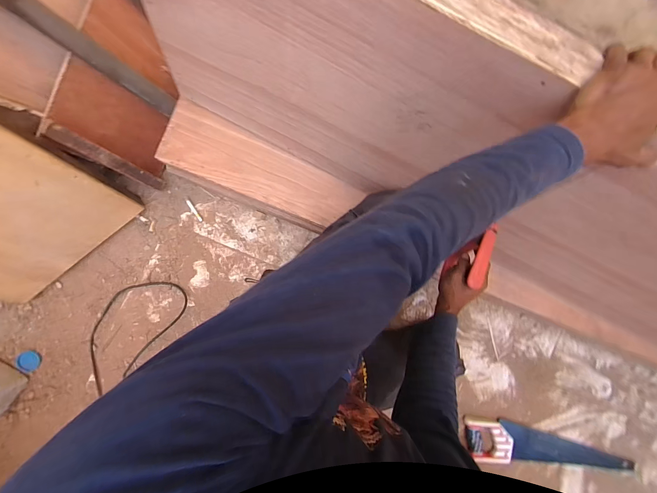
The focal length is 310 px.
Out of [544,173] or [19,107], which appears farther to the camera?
[19,107]

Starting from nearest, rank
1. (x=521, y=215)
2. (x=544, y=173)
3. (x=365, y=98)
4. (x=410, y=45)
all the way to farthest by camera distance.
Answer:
(x=544, y=173), (x=410, y=45), (x=365, y=98), (x=521, y=215)

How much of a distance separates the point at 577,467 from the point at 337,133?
1.19 metres

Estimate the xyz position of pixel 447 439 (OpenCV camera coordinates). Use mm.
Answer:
(173, 279, 443)

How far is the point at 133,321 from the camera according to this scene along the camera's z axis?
0.85 meters

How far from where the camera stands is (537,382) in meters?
0.91

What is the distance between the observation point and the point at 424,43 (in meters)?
0.36

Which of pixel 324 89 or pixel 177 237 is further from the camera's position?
pixel 177 237

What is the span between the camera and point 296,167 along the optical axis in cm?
72.5

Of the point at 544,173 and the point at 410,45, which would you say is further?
the point at 410,45

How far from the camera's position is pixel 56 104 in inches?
25.57

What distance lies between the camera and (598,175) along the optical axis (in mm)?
419

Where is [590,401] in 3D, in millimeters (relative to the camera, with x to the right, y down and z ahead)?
(786, 464, 919)

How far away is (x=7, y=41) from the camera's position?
59.6 centimetres

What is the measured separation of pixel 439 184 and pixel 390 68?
239 mm

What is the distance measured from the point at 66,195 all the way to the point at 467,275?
873mm

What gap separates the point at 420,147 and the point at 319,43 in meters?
0.21

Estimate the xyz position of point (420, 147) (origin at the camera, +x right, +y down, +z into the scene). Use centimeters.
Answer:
(15.0, -16.0, 50.1)

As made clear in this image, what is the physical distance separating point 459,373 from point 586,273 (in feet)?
1.22

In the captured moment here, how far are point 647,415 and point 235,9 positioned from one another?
1.47 metres

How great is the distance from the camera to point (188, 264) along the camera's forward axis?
86.1 centimetres

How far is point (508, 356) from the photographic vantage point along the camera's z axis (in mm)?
908

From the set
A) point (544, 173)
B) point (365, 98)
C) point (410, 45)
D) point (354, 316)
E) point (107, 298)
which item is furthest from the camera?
point (107, 298)
